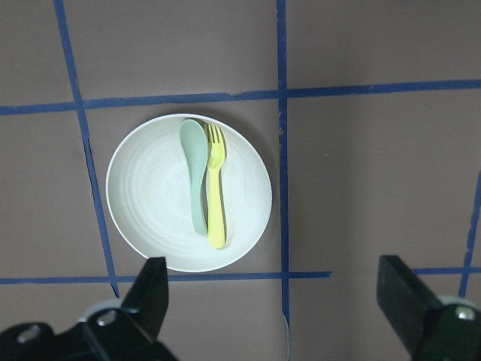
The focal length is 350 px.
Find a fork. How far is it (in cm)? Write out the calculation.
Position in the image: (216, 232)
Edges: (214, 124), (218, 248)
Size in pixels = √((218 − 214)² + (248 − 124)²) = 124 px
Actual size ≈ 15.7 cm
Depth = focal length × actual size ÷ size in pixels = 350 × 15.7 ÷ 124 = 44.3 cm
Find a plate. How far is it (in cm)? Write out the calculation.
Position in the image: (147, 173)
Edges: (112, 157), (265, 227)
Size in pixels = √((265 − 112)² + (227 − 157)²) = 168 px
Actual size ≈ 20.1 cm
Depth = focal length × actual size ÷ size in pixels = 350 × 20.1 ÷ 168 = 41.9 cm
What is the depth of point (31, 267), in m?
0.485
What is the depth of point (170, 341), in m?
0.516
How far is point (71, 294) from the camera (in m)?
0.497
